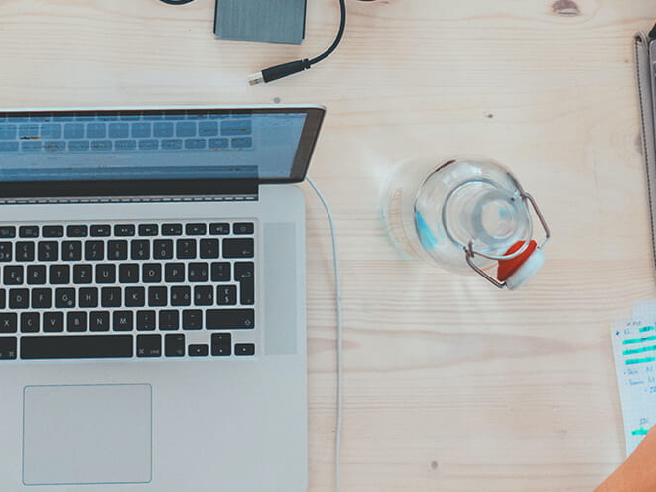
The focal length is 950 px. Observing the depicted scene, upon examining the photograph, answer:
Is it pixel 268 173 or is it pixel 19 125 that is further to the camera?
pixel 268 173

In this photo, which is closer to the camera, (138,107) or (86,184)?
(138,107)

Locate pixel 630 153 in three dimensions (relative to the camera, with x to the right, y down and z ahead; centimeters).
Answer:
(29, -9, 95)

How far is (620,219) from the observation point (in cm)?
94

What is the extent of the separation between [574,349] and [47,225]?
19.9 inches

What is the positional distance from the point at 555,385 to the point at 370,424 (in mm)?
179

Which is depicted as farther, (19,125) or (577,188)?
(577,188)

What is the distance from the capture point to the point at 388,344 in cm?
91

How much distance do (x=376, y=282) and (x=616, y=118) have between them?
11.2 inches

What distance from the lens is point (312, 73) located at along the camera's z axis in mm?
927

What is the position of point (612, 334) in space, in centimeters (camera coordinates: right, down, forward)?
(27, 8, 93)

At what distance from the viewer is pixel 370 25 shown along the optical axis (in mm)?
942

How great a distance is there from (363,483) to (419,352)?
13 centimetres

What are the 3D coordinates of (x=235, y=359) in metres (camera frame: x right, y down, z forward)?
(-0.08, 0.10, 0.84)

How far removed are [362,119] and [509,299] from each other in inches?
8.7

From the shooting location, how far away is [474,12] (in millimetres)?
958

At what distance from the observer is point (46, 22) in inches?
35.8

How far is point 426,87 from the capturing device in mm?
941

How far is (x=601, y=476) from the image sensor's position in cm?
91

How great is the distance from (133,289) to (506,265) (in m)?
0.33

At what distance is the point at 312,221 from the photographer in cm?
91
